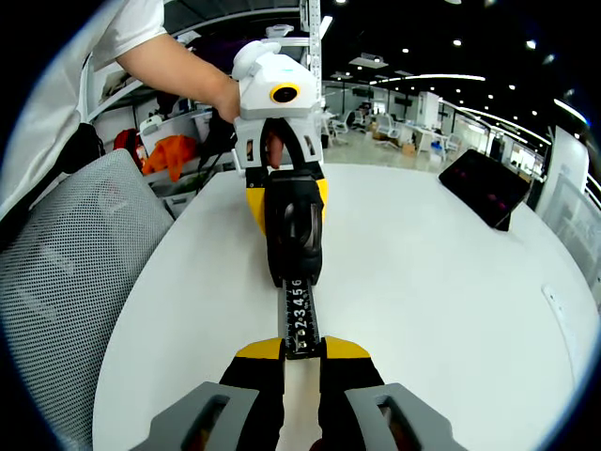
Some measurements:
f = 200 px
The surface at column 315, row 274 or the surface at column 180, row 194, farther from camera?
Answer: the surface at column 180, row 194
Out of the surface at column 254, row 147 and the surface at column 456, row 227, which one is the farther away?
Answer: the surface at column 456, row 227
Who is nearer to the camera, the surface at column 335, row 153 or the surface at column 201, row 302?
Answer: the surface at column 201, row 302
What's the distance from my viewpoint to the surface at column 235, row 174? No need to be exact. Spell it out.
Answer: four hundred thirty-five millimetres
